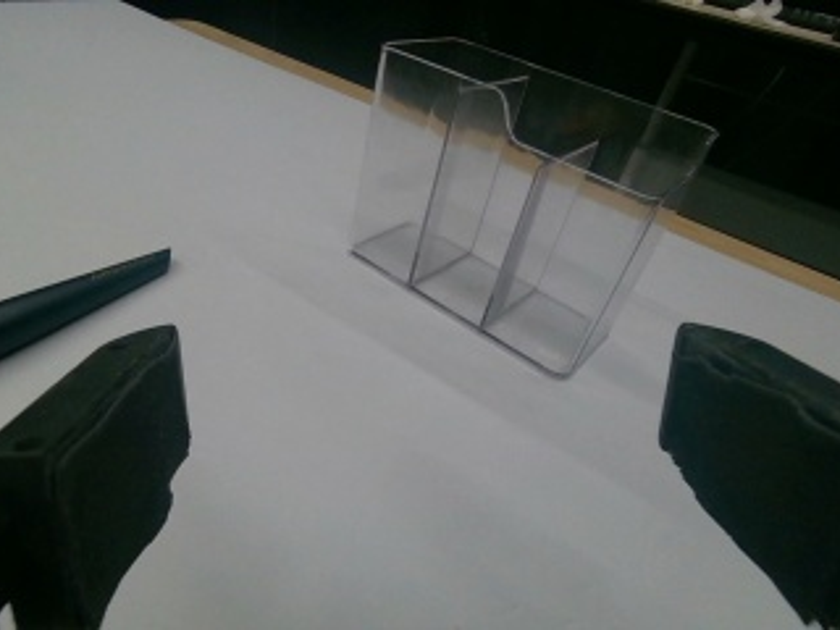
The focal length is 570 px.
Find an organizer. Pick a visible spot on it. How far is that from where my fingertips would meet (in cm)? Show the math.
Where the fingertips would meet: at (416, 348), depth ≈ 11.2 cm
Organizer: at (526, 169), depth ≈ 21.4 cm
Forward = object depth - fingertip depth = 21.4 - 11.2 = 10.2 cm
Right of the fingertips ≈ 4.9 cm
Down from the fingertips ≈ -6.1 cm
Distance = sqrt(forward^2 + right^2 + down^2) = sqrt(10.2^2 + 4.9^2 + (-6.1)^2) = 12.9 cm
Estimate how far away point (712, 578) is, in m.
0.179
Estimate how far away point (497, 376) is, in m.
0.238
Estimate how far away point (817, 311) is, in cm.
34.1
